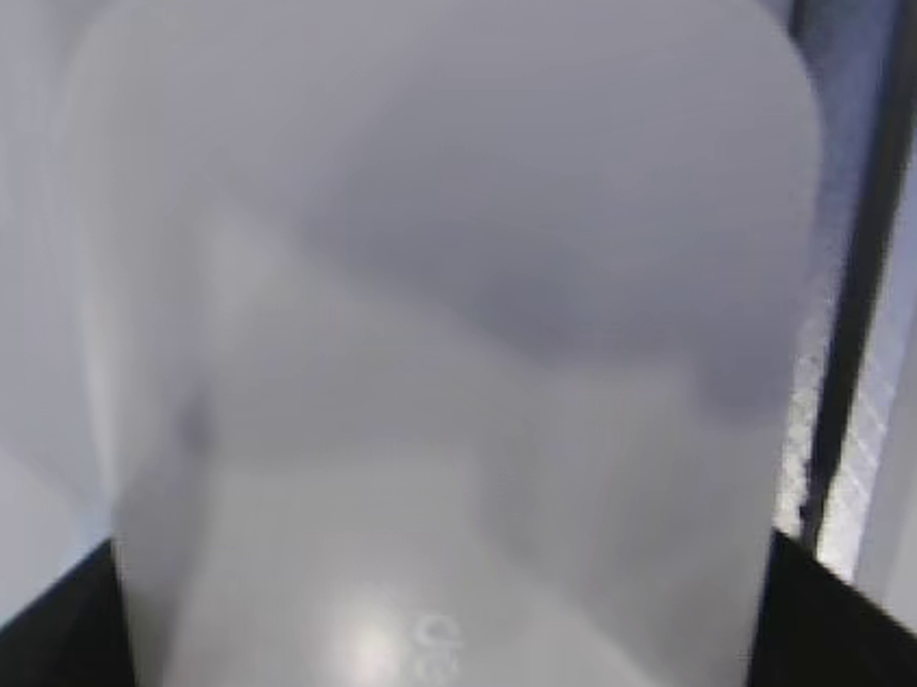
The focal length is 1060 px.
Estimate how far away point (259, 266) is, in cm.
8.8
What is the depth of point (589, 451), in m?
0.093
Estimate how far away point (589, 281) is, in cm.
8.8
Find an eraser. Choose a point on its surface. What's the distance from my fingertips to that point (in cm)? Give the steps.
Where the fingertips would meet: at (435, 591), depth ~ 12.1 cm
Eraser: at (444, 388), depth ~ 9.1 cm
Ahead = object depth - fingertip depth = 9.1 - 12.1 = -3.0 cm
Right of the fingertips ~ 0.1 cm
Down from the fingertips ~ -2.4 cm
Distance = sqrt(ahead**2 + right**2 + down**2) = sqrt((-3.0)**2 + 0.1**2 + (-2.4)**2) = 3.8 cm
